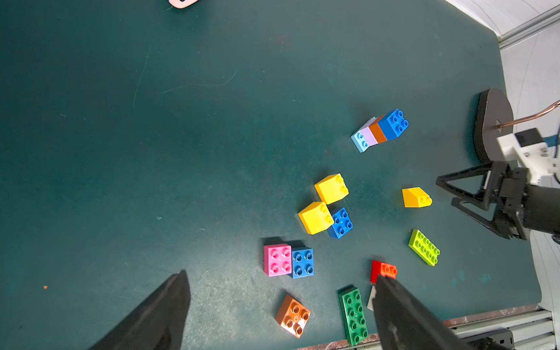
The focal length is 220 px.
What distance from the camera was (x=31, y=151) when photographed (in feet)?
0.704

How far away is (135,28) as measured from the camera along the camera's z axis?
25.9 cm

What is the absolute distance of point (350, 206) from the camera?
1.138ft

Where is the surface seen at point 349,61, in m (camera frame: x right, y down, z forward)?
(0.122, -0.188, 0.382)

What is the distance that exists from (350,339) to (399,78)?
431mm

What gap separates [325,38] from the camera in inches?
14.43

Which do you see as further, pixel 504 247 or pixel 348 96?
pixel 504 247

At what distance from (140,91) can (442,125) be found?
552 mm

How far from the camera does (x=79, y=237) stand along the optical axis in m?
0.222

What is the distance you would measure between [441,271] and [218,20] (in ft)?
1.781

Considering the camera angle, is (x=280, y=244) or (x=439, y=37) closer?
(x=280, y=244)

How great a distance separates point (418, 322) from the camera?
0.070m

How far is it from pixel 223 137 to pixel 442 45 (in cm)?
55.4

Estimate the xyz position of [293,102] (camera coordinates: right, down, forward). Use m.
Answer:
(0.020, -0.103, 0.329)

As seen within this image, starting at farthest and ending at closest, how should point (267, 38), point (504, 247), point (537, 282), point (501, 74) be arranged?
point (501, 74) > point (537, 282) > point (504, 247) > point (267, 38)

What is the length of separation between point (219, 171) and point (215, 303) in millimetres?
145

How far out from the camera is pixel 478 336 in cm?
41.1

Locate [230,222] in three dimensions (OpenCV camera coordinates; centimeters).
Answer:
(-6.2, 5.5, 27.7)

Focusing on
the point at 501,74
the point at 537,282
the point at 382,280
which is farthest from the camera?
the point at 501,74

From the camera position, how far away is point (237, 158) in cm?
28.8

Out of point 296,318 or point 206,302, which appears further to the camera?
point 296,318

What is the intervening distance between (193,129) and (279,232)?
167 millimetres

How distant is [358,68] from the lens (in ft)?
1.274
